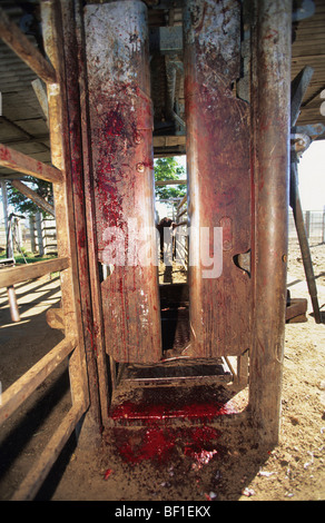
(1) Let me know whether pixel (119, 114) is farther from the camera than 1.9 m.
a: No b: Yes
Solution: a
(2) For the log: distance between the steel bar near (304, 237) and pixel (98, 130)?
a: 0.977 m b: 0.501 m
Solution: a
(3) Based on this photo, what's the distance between pixel (240, 156) and pixel (119, 114)?
a: 0.372 m b: 0.797 m c: 1.709 m d: 0.174 m
Solution: a
(4) Give me the range from the camera to the steel bar near (304, 237).
a: 2.004 m b: 1.237 m
Solution: b
(5) Checking: how far is pixel (98, 130) from my camera right now?
a: 1.719 m b: 0.803 m c: 3.681 m d: 0.375 m
Solution: b
(6) Depth to pixel (240, 156), please.
a: 1.566 m b: 0.797 m
Solution: b
